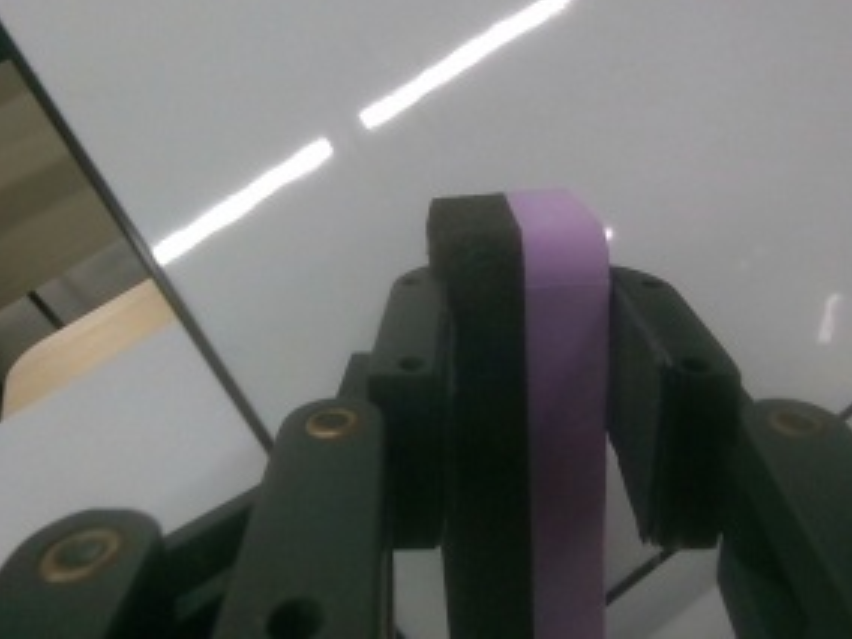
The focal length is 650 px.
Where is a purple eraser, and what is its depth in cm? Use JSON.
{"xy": [565, 238], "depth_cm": 9.1}
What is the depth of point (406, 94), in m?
0.182
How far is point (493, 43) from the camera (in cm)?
18.7
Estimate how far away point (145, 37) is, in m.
0.174
